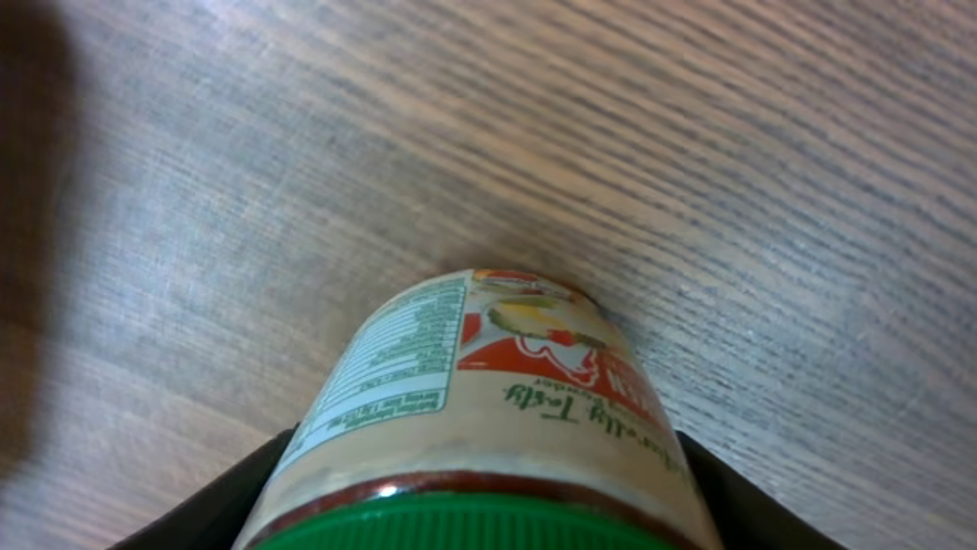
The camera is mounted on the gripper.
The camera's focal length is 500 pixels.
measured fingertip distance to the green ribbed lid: 0.045 m
